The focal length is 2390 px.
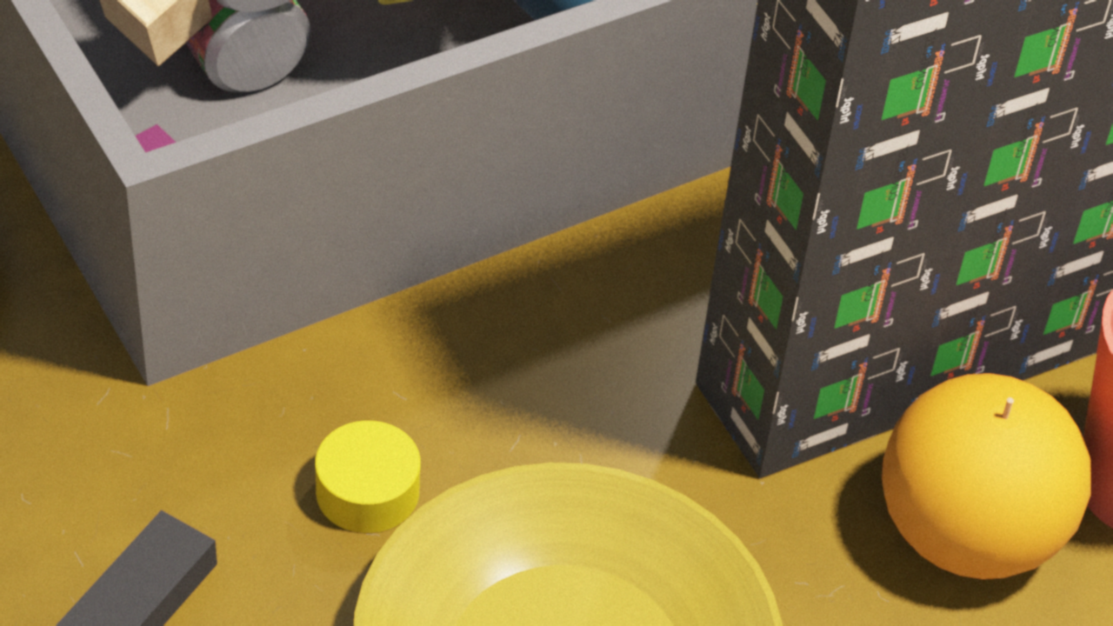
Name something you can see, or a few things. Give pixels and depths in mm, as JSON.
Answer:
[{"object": "cylinder", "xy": [367, 476], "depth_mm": 954}]

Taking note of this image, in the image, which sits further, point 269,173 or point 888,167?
point 269,173

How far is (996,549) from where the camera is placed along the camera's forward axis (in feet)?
3.018

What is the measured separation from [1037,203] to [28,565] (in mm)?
421

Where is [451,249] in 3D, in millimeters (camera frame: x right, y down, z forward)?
(-46, -28, 1045)

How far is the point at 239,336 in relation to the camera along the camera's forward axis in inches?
39.83

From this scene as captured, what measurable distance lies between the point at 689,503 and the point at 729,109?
21.2cm

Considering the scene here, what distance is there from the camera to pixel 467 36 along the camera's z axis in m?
1.153

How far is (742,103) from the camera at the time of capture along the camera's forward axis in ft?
2.941

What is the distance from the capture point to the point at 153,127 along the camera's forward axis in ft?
3.492

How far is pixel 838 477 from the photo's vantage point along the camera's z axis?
0.994m

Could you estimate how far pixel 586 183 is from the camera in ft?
3.482

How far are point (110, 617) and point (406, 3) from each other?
383 mm

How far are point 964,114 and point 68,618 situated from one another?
0.384 metres

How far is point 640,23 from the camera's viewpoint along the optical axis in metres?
1.003

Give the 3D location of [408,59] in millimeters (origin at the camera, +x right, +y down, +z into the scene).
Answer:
(-71, -121, 1140)

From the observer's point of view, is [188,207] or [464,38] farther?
[464,38]

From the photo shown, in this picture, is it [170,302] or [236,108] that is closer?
[170,302]
